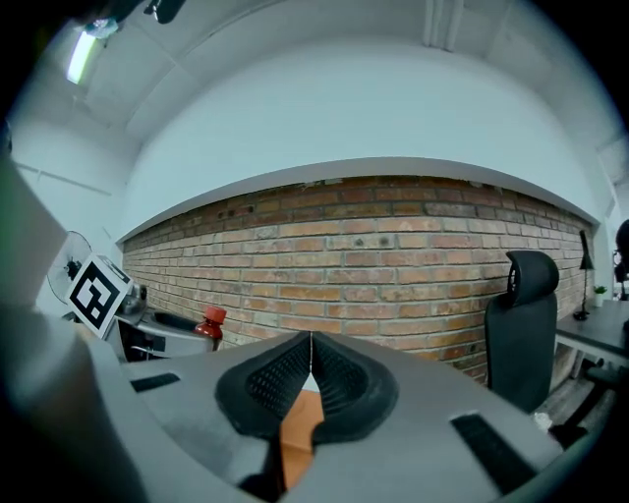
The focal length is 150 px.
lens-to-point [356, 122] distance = 37.3 centimeters.
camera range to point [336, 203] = 51.1 centimeters.
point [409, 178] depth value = 45.4 centimeters.
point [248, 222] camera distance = 59.2 centimeters.
